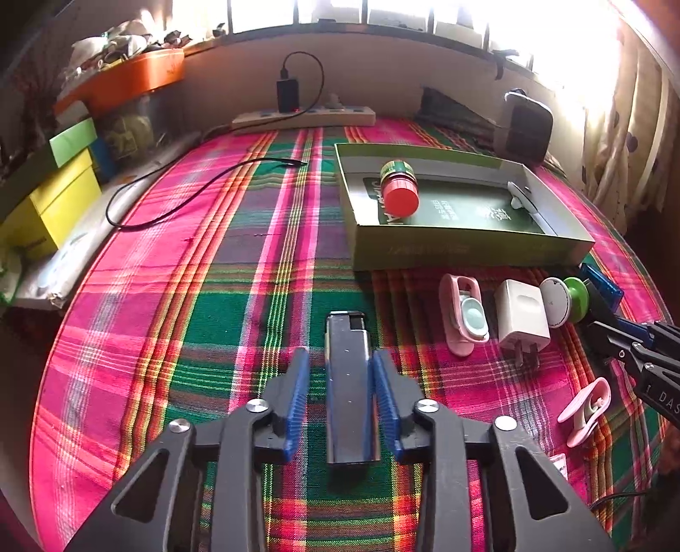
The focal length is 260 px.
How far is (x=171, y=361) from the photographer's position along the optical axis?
123 mm

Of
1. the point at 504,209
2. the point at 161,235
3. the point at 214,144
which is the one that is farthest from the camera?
the point at 214,144

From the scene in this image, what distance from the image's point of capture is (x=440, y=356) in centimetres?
13.0

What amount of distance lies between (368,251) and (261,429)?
0.370ft

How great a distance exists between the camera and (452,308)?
13.2cm

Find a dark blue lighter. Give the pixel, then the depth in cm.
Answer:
[350, 382], 10.7 cm

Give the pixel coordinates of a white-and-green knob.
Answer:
[566, 298]

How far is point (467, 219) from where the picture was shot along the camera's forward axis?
20.9cm

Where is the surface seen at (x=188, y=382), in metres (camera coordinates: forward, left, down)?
(0.116, 0.080, 0.050)

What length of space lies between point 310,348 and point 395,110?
548 mm

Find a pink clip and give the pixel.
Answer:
[463, 313]

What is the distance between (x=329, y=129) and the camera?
37.9 cm

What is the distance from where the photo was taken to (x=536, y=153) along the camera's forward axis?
1.065 ft

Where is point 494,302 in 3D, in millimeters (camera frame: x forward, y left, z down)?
(153, -104, 9)

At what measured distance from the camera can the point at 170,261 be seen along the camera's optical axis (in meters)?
0.173

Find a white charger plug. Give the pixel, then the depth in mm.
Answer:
(524, 313), 124 mm

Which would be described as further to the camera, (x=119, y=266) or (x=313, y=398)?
(x=119, y=266)

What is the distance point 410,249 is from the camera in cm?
15.3

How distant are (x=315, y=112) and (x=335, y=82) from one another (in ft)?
0.400

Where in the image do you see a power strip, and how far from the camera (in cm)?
[304,116], 37.8 cm

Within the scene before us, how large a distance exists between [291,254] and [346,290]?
0.049m

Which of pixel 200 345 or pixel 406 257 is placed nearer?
pixel 200 345
